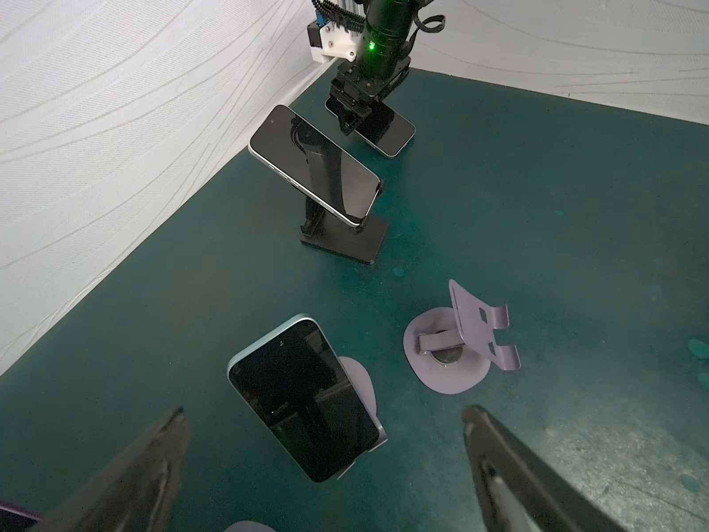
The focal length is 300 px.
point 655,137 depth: 43 centimeters
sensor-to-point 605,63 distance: 48 centimeters
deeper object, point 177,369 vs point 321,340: point 177,369
